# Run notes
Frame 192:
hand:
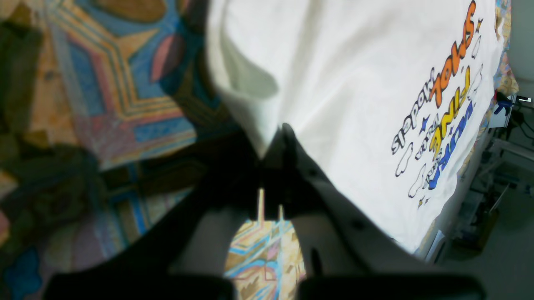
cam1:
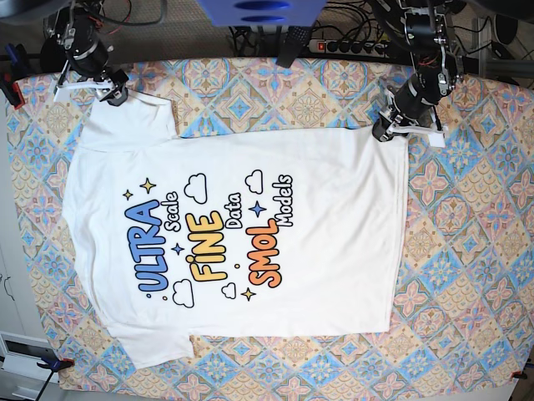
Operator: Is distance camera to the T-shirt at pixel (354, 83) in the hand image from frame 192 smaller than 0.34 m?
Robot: yes
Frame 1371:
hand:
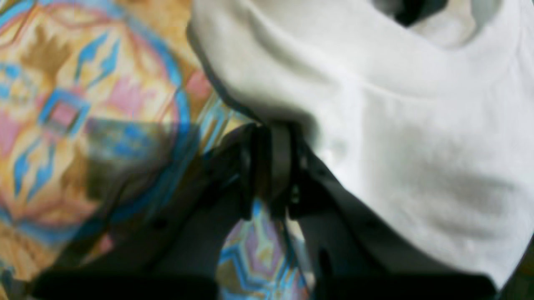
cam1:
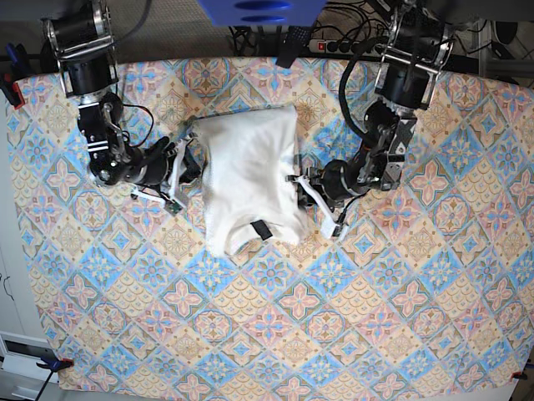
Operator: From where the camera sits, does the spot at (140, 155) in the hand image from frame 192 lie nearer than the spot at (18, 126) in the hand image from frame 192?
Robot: no
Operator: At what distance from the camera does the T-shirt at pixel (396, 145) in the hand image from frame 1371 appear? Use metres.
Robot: From where the picture was taken, the T-shirt at pixel (396, 145) in the hand image from frame 1371 is about 0.157 m away.
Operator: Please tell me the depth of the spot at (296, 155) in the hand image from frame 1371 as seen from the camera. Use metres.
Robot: The z-distance from the camera to the spot at (296, 155) in the hand image from frame 1371 is 0.094 m.
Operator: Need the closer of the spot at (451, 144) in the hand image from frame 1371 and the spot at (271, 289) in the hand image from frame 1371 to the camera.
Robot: Between the spot at (451, 144) in the hand image from frame 1371 and the spot at (271, 289) in the hand image from frame 1371, the lens is nearest to the spot at (271, 289) in the hand image from frame 1371.
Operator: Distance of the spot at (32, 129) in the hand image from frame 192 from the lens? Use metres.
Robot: The spot at (32, 129) in the hand image from frame 192 appears at a camera distance of 0.062 m.
